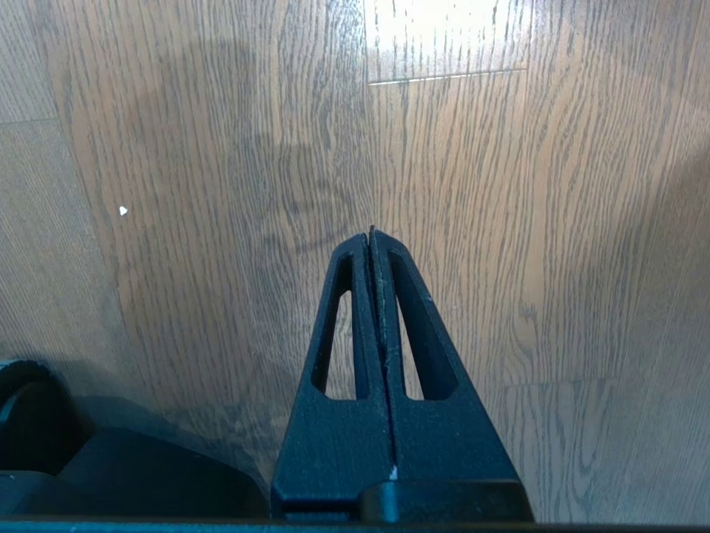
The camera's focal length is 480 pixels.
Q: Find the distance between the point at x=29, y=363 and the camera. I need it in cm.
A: The range from the camera to the point at x=29, y=363 is 43.9 centimetres.
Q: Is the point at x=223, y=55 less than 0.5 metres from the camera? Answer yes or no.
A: Yes
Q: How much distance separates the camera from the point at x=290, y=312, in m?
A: The distance between the lens and the point at x=290, y=312 is 0.459 metres.
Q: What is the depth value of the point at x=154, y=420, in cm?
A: The distance between the lens and the point at x=154, y=420 is 50.7 centimetres.
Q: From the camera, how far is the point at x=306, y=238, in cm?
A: The camera sees the point at x=306, y=238 at a depth of 43.0 centimetres.
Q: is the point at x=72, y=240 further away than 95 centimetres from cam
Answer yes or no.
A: No
